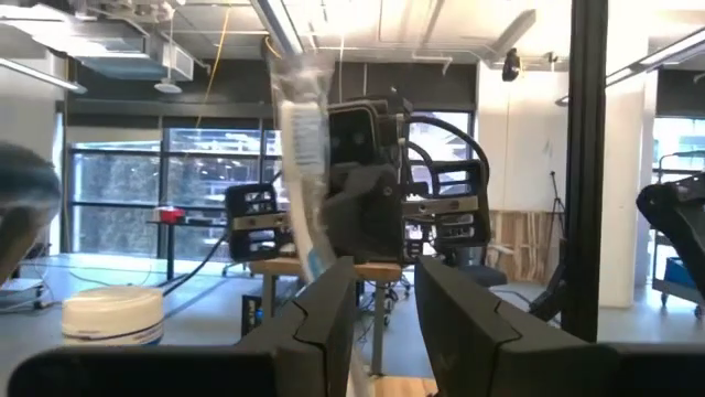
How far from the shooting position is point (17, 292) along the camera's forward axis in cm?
324.3

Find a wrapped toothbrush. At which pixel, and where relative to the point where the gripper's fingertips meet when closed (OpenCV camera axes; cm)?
(300,145), offset (-3.3, -4.3, 3.9)

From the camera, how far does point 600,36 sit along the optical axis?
0.477m

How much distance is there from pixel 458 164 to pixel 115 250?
17.874ft

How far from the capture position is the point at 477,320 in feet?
0.217

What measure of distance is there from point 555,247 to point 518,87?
6.597ft

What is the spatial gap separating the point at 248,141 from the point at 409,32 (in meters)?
2.348

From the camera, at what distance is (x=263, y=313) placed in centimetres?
186.3

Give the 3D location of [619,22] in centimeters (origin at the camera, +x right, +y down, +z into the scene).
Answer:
(253.2, -171.3, 337.2)

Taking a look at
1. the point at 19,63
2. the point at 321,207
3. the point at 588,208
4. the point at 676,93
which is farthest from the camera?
the point at 676,93

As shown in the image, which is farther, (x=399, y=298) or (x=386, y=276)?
(x=399, y=298)

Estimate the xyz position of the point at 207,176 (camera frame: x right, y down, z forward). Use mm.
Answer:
(-1907, -323, 4614)

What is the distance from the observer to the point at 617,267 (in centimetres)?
373.8

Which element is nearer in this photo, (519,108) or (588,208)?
(588,208)

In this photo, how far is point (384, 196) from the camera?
22.4 centimetres

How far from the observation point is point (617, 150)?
371.0 cm

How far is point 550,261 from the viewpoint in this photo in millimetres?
4360

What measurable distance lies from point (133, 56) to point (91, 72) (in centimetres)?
108.4
